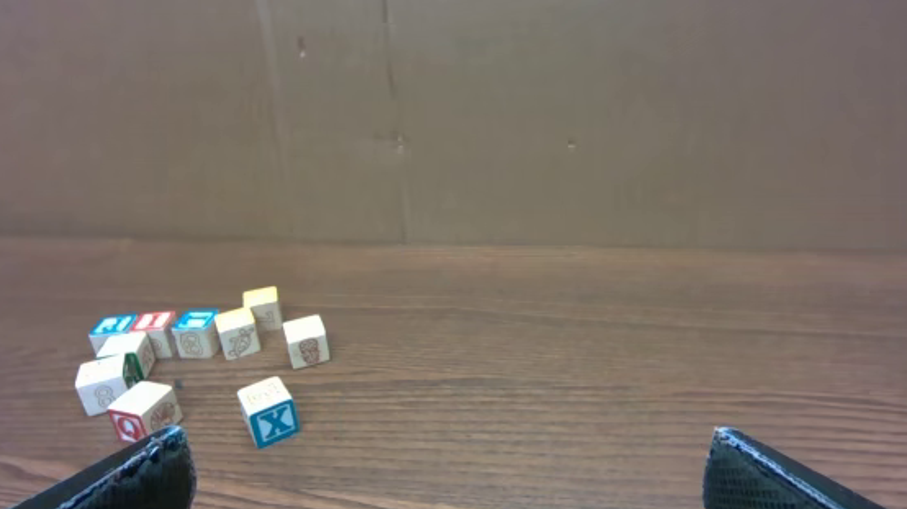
The gripper's remaining advance to be level with the pale wooden block near (306, 333) is 29.4 cm.
The off-center distance of the pale wooden block near (306, 333) from the gripper centerline is 11.4 cm to the left.
